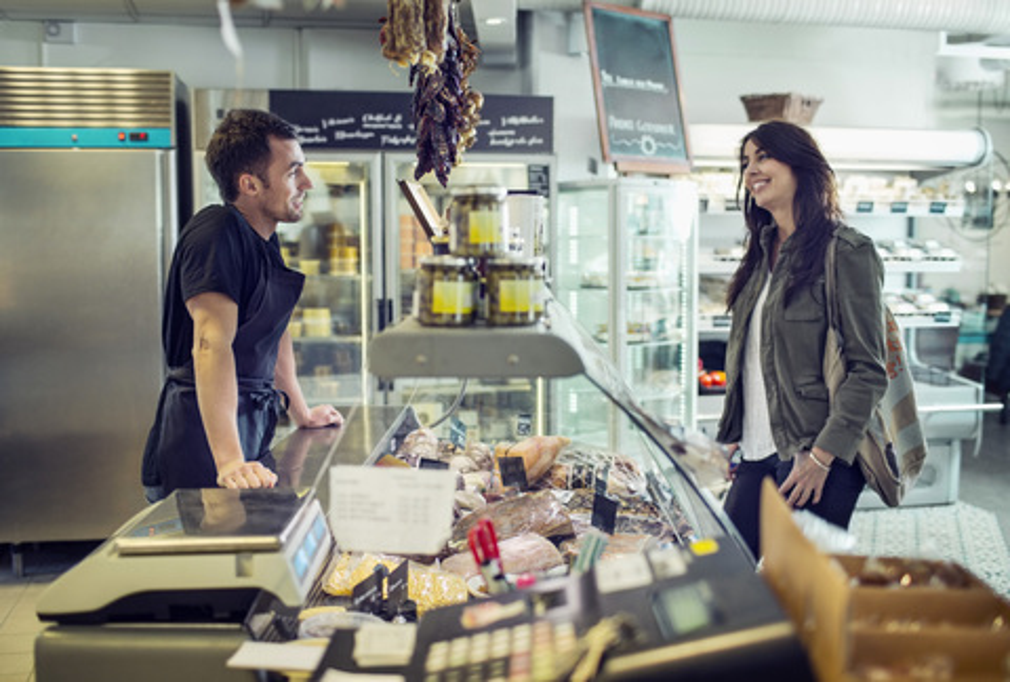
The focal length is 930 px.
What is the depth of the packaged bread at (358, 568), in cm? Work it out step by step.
Endpoints: (329, 570), (468, 596)
Actual size ≈ 30.2 cm
Size in the image = sqrt((468 - 329)^2 + (596 - 570)^2) = 141 px
Distance = focal length * actual size / size in the image = 930 * 30.2 / 141 = 199.2 cm
